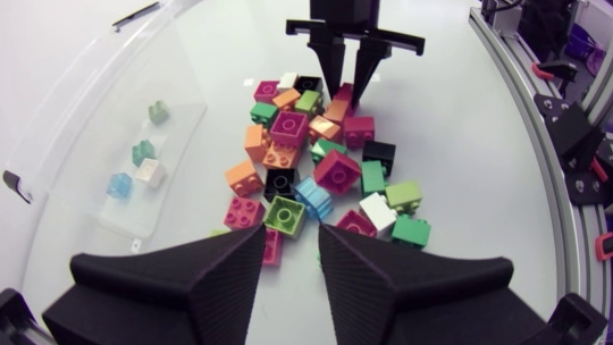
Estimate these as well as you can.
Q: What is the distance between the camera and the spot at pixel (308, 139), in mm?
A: Roughly 305mm.
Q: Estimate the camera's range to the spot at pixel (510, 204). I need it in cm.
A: I'd estimate 21.6cm.
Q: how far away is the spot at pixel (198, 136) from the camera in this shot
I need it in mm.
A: It's 344mm away.
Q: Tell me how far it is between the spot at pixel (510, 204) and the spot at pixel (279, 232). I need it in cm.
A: Around 24.9cm.
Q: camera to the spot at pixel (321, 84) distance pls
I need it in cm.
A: 32.7cm from the camera.
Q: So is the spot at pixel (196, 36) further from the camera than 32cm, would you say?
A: Yes.
